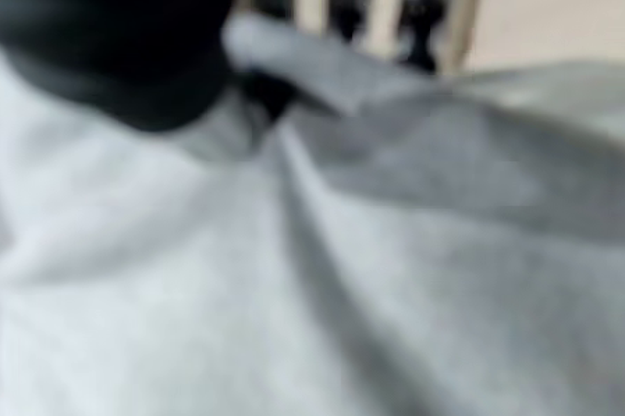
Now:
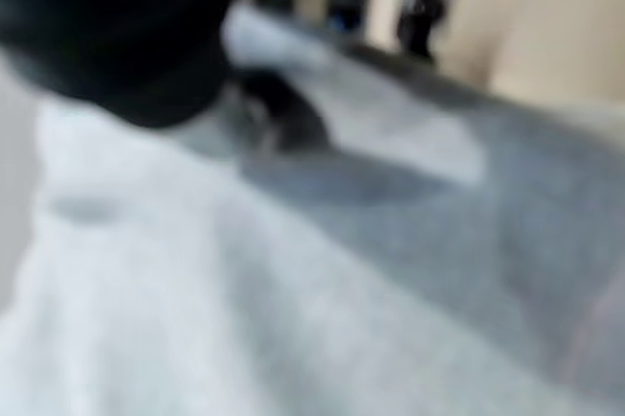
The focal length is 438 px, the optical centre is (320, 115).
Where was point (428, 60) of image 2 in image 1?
on the gripper
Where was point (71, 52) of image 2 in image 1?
on the gripper
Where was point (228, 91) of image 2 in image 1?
on the gripper
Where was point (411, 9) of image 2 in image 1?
on the gripper
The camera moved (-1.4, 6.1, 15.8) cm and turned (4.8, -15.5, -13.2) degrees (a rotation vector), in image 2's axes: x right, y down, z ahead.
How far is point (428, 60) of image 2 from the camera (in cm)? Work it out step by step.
Same point in image 1: it moves with the camera, so can't triangulate
Depth by eye: about 11.9 cm
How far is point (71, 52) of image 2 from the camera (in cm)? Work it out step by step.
Same point in image 1: it moves with the camera, so can't triangulate
Depth by eye: about 5.5 cm
